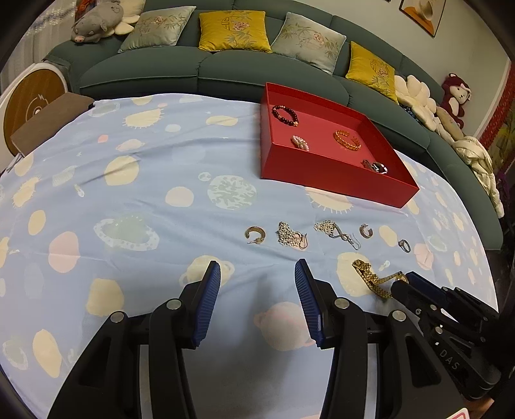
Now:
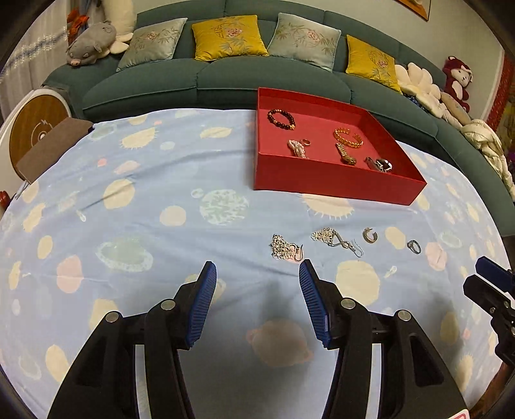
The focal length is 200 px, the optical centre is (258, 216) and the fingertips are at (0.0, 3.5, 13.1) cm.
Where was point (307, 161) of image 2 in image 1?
[313, 156]
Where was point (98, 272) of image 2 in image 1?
[98, 250]
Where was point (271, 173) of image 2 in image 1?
[278, 165]
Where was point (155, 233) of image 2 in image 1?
[161, 212]
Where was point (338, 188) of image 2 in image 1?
[339, 185]
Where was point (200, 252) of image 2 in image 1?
[208, 235]
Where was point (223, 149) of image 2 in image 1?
[230, 137]
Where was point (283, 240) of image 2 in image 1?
[288, 228]
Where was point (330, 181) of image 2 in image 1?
[332, 178]
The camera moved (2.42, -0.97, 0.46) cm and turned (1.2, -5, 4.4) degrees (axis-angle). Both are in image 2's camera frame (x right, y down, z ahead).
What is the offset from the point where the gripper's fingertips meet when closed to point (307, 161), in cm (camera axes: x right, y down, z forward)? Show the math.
Same point in image 1: (313, 156)
Lens distortion: too large to triangulate
Depth ≈ 18.9 cm
Right of the camera ≈ 4.8 cm
Down from the camera ≈ -5.4 cm
From the fingertips = (right, down, depth) − fingertips = (4.8, -5.4, 18.9) − (0.0, 3.5, 13.1) = (4.8, -8.9, 5.8) cm
Between the fingers? no
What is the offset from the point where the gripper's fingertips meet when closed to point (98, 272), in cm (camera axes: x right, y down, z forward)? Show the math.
Same point in image 1: (98, 250)
Lens distortion: too large to triangulate
Depth ≈ 14.0 cm
Right of the camera ≈ -15.3 cm
Down from the camera ≈ 5.3 cm
From the fingertips = (right, down, depth) − fingertips = (-15.3, 5.3, 14.0) − (0.0, 3.5, 13.1) = (-15.3, 1.8, 0.9) cm
Between the fingers? no
